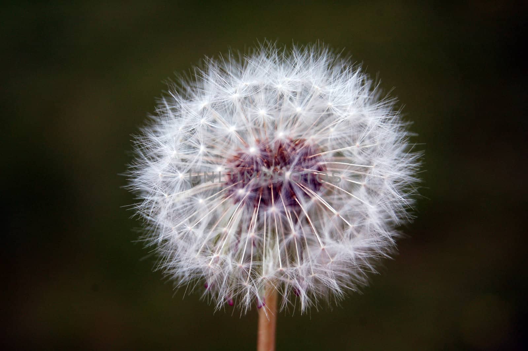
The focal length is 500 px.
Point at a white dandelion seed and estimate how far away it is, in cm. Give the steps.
Position in the image: (299, 190)
Edge pixels: (137, 209), (409, 145)
Apparent size = √((409 − 137)² + (209 − 145)²) = 279 px
True size ≈ 4.3 cm
Distance = focal length × true size / apparent size = 500 × 4.3 / 279 = 7.7 cm
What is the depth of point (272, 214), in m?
0.07
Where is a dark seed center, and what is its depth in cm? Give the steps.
Position in the image: (275, 174)
Edge pixels: (225, 183), (323, 165)
Apparent size = √((323 − 225)² + (183 − 165)²) = 100 px
True size ≈ 1.5 cm
Distance = focal length × true size / apparent size = 500 × 1.5 / 100 = 7.5 cm
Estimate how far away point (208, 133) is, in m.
0.08
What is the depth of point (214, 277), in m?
0.07
